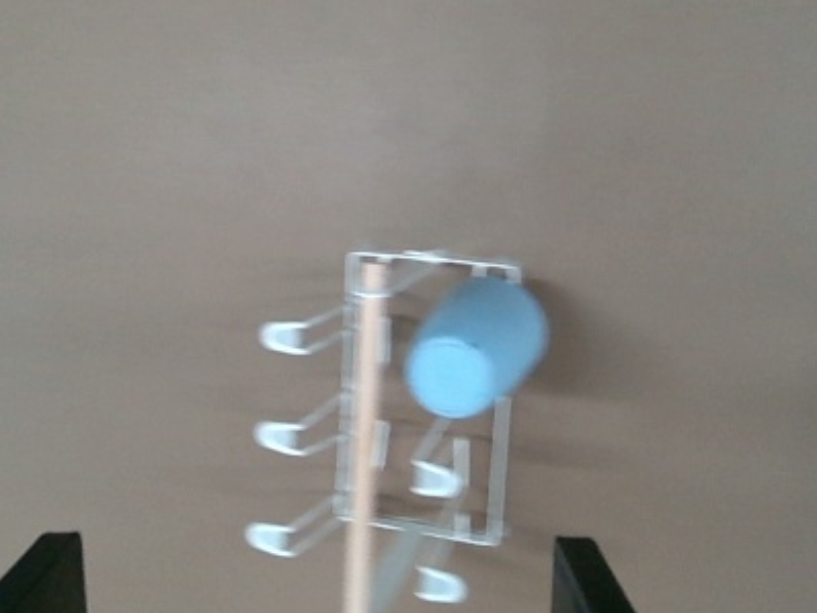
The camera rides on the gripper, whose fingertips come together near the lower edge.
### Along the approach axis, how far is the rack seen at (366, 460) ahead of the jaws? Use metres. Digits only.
0.32

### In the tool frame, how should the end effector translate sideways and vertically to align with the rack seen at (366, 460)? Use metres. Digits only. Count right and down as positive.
[0.01, 0.07]

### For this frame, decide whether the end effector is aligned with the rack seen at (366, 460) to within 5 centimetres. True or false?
False

